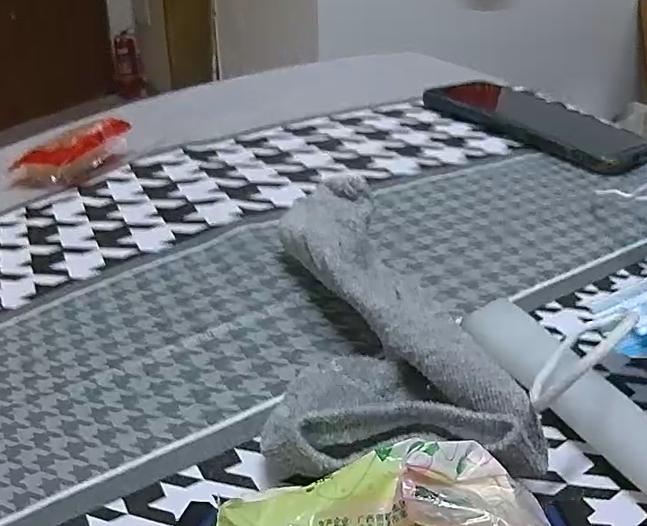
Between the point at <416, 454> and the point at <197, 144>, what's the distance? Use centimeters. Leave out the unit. 30.3
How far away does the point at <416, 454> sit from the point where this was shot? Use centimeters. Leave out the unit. 10.9
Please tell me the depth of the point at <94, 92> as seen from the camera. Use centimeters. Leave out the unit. 348.4
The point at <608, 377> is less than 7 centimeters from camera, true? no
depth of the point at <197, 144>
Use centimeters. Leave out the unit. 36.6
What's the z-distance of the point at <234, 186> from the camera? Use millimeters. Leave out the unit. 303
